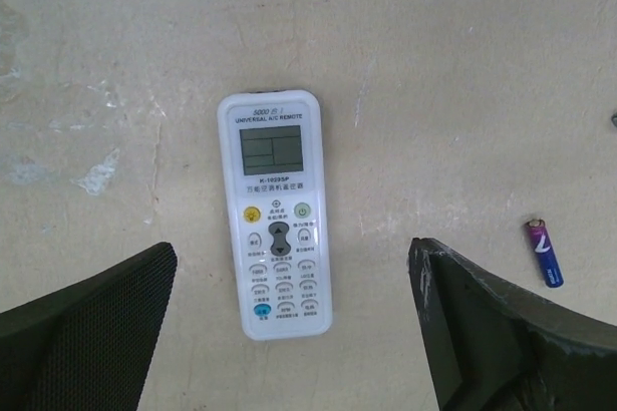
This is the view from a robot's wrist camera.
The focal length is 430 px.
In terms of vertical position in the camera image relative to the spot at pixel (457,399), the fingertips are further up.
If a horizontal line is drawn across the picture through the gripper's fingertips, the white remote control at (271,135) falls above it.
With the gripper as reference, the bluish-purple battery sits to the right.
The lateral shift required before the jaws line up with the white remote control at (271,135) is 0.6 inches to the left.
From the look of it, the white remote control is 8.1 inches from the camera.
